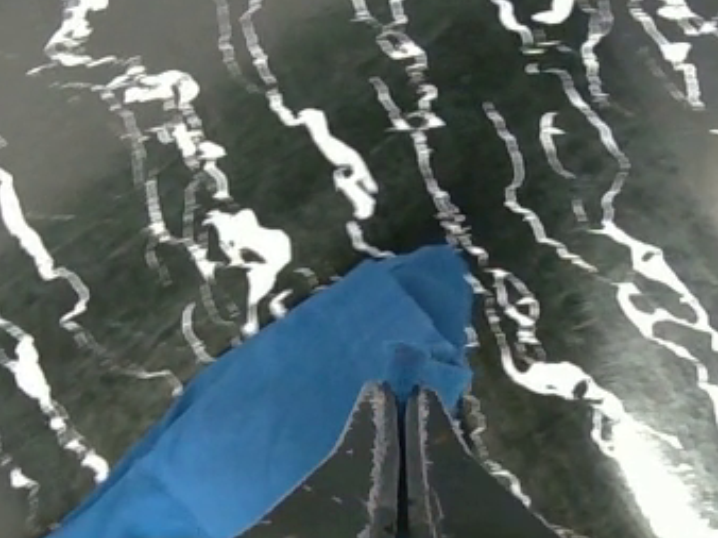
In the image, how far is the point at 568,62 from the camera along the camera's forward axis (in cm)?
33.7

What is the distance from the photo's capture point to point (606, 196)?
0.337 metres

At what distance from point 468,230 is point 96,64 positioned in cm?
18.0

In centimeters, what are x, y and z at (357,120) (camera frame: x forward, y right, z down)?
(35.6, 0.0, -6.3)

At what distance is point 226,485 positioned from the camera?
0.373m

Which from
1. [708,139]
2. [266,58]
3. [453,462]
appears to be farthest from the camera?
[266,58]

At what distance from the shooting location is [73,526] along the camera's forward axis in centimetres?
39.4

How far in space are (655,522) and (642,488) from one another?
0.016 m

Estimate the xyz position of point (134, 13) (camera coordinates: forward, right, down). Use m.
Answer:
(0.373, -0.097, -0.111)

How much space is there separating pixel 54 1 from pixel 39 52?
0.077ft

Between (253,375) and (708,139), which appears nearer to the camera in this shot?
(708,139)

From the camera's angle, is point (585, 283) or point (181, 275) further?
point (181, 275)

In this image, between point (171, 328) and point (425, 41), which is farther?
point (171, 328)

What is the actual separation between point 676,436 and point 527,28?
18.0 centimetres

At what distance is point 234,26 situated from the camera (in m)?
0.364

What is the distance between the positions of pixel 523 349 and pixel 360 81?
132 mm

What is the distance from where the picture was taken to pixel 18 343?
39.6 cm

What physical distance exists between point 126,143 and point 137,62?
35mm

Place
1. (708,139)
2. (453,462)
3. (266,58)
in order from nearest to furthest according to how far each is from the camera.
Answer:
(453,462) < (708,139) < (266,58)

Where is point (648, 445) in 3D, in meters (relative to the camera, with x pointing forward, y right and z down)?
(0.340, 0.122, 0.074)

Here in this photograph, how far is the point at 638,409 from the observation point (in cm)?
34.0

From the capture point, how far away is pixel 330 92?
357 millimetres

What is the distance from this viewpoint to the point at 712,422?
0.334 m
